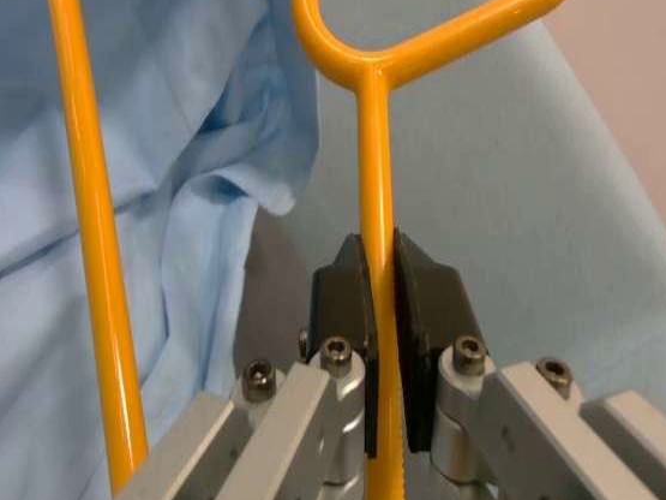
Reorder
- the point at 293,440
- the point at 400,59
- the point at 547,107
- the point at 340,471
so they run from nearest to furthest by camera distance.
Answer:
the point at 293,440 → the point at 340,471 → the point at 400,59 → the point at 547,107

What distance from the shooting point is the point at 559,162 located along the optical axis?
45.7 centimetres

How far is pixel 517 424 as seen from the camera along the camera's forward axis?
6.6 cm

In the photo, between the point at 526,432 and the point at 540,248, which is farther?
the point at 540,248

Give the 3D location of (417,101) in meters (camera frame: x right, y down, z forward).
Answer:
(0.105, -0.138, 0.487)

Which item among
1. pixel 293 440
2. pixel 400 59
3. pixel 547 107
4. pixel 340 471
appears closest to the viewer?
pixel 293 440

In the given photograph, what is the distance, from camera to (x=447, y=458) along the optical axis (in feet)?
0.286

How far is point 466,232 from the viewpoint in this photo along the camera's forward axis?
0.499 meters

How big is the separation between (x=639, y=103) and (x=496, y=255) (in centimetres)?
27.0

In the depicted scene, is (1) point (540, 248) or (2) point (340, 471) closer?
(2) point (340, 471)

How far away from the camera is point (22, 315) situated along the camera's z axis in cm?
16.3

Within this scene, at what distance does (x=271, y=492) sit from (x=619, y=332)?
0.543m

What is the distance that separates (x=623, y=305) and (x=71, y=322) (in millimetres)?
550

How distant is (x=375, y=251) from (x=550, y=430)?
0.072 metres

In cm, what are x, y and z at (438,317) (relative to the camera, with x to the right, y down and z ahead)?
(2.6, 1.3, 9.6)

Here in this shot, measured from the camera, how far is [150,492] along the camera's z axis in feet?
0.197

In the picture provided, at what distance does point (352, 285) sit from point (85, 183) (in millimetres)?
97

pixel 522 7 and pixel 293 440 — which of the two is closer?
pixel 293 440

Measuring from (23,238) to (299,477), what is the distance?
0.169 metres

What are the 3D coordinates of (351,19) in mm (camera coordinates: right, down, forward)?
(22, -215, 491)

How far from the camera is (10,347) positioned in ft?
0.512

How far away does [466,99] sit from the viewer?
471mm

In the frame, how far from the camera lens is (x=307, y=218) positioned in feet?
1.813
